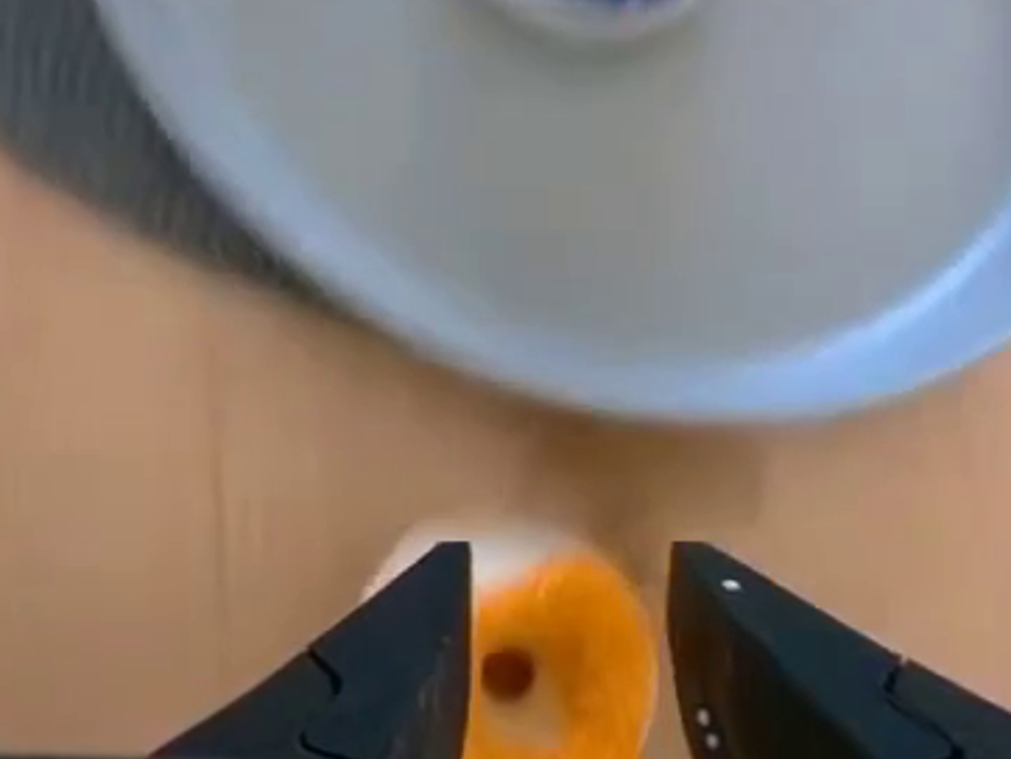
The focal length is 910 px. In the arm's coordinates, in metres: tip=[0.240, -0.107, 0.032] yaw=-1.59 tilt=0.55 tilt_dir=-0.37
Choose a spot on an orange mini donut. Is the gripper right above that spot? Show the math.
Orange mini donut: pixel (548, 699)
Where the gripper would land: (509, 585)
Error right in the picture ≈ 0.006 m
Error up in the picture ≈ -0.017 m
Picture right, in the arm's axes = (cos(yaw), sin(yaw)) = (cos(-1.59), sin(-1.59)) = (-0.019, -1.000)
Picture up, in the arm's axes = (-sin(yaw), cos(yaw)) = (1.000, -0.019)
Move = error right × picture right + error up × picture up = 0.006 × (-0.019, -1.000) + (-0.017) × (1.000, -0.019) = (-0.017, -0.006) m
New position = tip + move = (0.240, -0.107) + (-0.017, -0.006) = (0.223, -0.113) m
Distance to move = √((-0.017)² + (-0.006)²) = 0.018 m
Lined up (within 0.02 m)? 0.018 < 0.02, so yes
